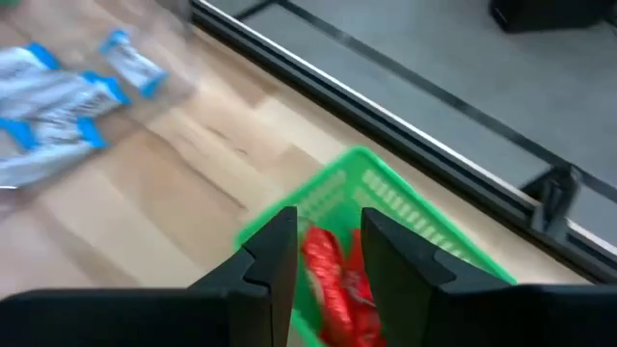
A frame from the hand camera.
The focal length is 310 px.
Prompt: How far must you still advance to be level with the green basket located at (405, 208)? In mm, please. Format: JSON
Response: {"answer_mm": 96}

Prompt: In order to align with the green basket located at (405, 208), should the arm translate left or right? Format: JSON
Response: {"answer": "right"}

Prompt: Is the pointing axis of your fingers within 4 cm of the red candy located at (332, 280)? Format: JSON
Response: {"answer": false}

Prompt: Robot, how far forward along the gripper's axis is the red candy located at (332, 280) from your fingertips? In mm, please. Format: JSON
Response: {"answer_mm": 58}

